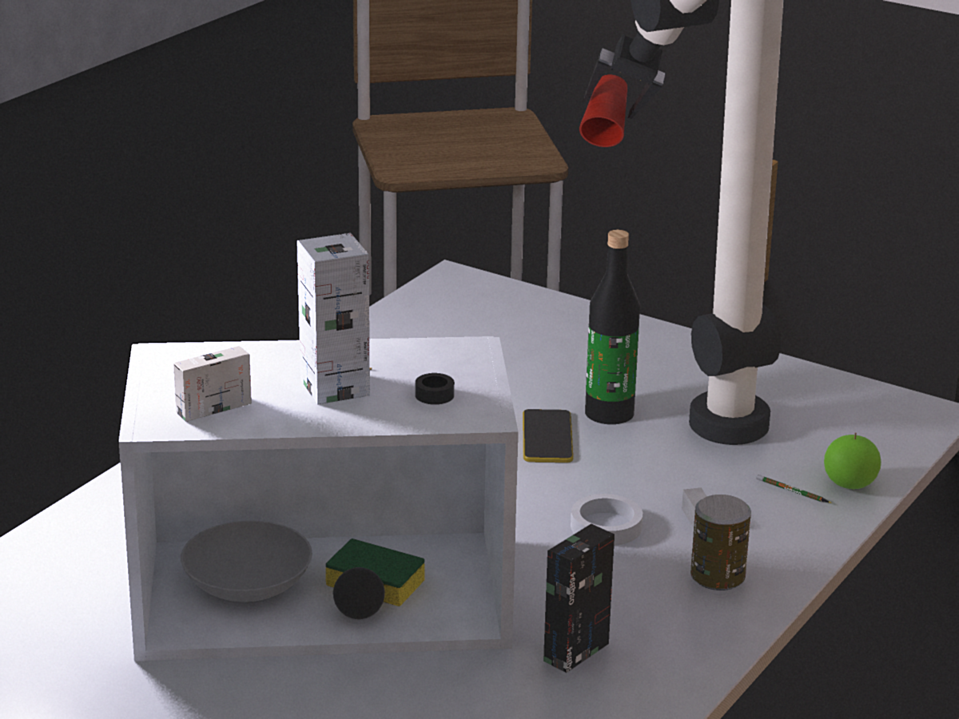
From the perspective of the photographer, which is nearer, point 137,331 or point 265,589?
point 265,589

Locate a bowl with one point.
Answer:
[246,559]

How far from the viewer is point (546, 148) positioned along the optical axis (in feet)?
16.042

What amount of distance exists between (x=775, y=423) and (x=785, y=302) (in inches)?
79.52

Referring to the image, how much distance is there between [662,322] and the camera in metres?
3.574

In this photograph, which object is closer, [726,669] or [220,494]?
[726,669]

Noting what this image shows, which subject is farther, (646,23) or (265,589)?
(646,23)

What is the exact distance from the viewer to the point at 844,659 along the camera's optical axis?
3899 mm

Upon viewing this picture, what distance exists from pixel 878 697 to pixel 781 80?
3.260 metres

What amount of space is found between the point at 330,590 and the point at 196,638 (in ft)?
0.650

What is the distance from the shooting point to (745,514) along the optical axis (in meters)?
2.814

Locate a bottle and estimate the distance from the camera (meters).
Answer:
(613,340), 3.189 meters

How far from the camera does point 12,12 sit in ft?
20.787

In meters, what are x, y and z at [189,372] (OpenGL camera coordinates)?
(-0.349, -0.016, -2.560)

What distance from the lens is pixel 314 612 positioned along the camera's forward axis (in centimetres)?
276.1

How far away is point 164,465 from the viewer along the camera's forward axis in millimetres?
2852

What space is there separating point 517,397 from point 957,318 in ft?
7.101

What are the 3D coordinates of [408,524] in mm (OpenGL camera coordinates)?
(-97, -226, -2925)

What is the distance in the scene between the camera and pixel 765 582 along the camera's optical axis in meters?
2.868
